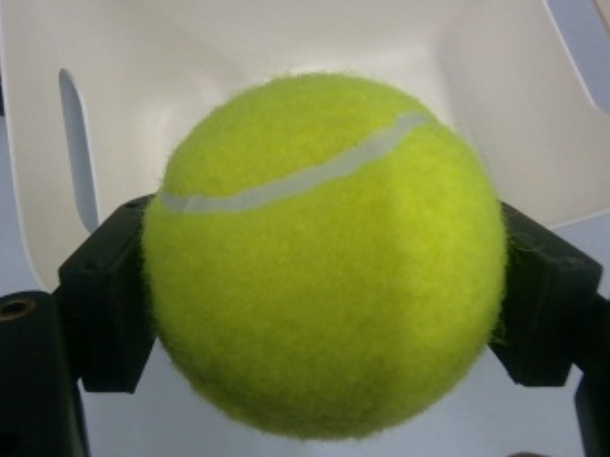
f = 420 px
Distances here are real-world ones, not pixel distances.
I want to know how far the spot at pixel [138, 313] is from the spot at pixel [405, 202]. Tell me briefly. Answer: About 54 mm apart.
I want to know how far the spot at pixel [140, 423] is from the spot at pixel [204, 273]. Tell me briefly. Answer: About 239 mm apart.
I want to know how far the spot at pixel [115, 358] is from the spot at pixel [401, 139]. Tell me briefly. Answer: About 62 mm apart.
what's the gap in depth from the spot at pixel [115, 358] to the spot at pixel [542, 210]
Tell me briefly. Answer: About 175 mm.
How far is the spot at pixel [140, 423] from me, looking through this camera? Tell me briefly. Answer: About 252 mm from the camera.
